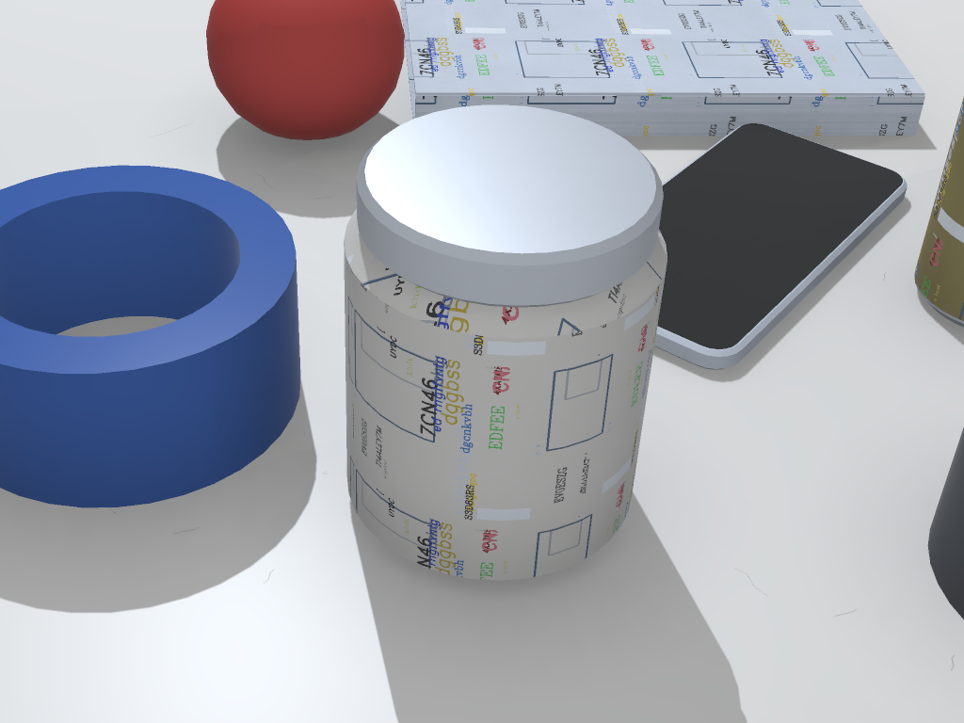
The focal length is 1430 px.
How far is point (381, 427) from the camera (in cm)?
36.3
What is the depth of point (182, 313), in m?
0.471
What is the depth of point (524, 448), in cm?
35.1
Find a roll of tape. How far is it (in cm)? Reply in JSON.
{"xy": [152, 382], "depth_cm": 38.0}
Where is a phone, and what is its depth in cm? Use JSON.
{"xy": [759, 236], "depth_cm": 51.6}
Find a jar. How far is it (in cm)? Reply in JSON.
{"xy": [499, 337], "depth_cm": 33.0}
